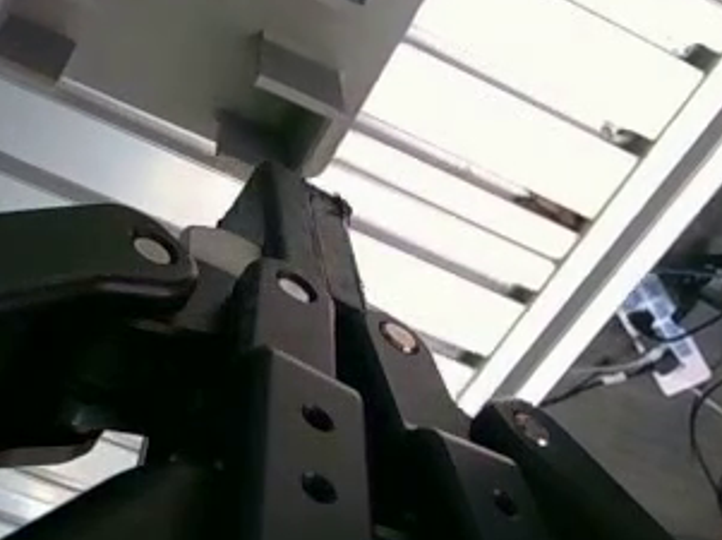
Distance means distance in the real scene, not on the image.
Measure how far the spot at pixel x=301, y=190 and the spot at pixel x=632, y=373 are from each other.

137.7 cm.

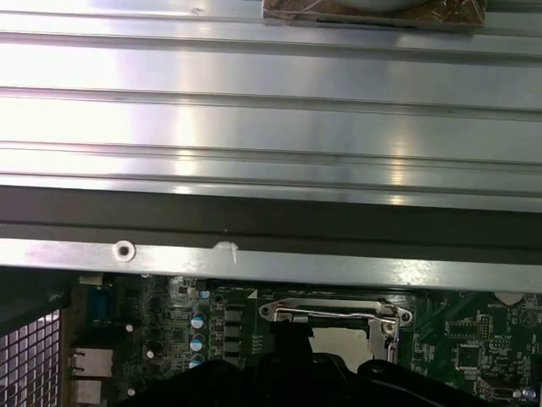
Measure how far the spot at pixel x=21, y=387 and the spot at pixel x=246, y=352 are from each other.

12.6 cm.

